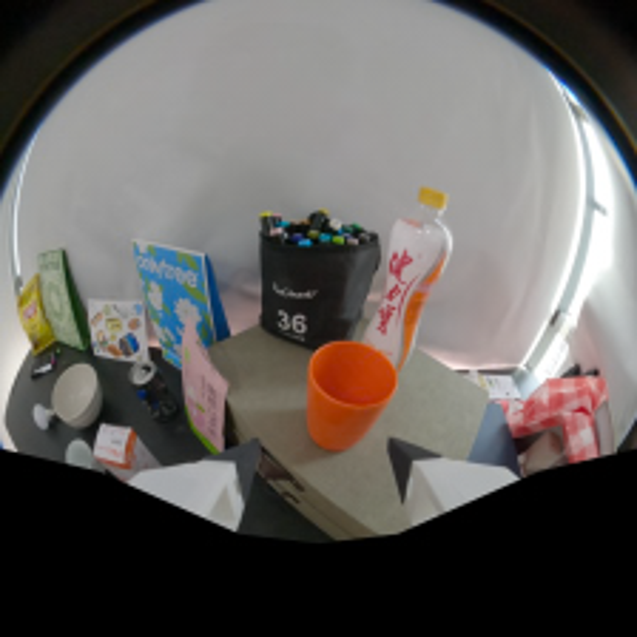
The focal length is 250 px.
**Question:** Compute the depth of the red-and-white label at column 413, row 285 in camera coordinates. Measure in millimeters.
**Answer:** It's 244 millimeters away.

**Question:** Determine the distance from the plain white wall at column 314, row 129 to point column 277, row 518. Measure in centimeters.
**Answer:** roughly 58.2 centimeters

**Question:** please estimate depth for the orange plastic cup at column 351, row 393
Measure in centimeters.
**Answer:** It's roughly 25.4 centimeters from the lens.

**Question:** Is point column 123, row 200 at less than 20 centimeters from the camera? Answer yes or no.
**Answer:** no

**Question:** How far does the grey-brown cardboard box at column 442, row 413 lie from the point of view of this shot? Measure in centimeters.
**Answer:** Looks like 27.3 centimeters.

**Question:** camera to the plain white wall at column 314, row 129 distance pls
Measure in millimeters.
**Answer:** It's roughly 285 millimeters from the lens.

